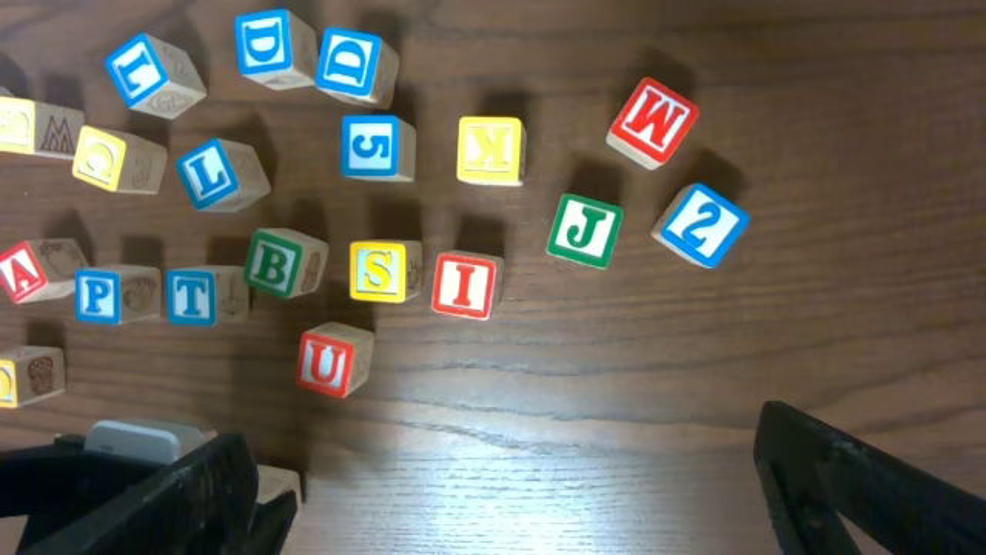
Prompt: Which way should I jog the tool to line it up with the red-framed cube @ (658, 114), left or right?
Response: Right, that's it.

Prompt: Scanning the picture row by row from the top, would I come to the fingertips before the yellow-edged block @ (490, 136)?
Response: No.

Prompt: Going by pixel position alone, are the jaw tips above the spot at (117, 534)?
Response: Yes.

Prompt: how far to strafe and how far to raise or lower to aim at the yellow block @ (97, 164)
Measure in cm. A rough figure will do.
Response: Move the gripper 22 cm left and 1 cm up.

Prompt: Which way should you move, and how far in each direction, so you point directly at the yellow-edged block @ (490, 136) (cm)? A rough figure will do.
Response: It needs 0 cm right and 3 cm up.

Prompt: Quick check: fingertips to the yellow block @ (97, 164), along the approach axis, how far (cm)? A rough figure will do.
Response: It's 20 cm.

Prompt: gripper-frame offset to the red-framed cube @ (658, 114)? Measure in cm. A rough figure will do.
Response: The TCP reaches the red-framed cube @ (658, 114) after a tool-frame translation of 8 cm right, 4 cm up and 16 cm forward.

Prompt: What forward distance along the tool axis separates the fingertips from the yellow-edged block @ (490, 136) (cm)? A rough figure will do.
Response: 17 cm.

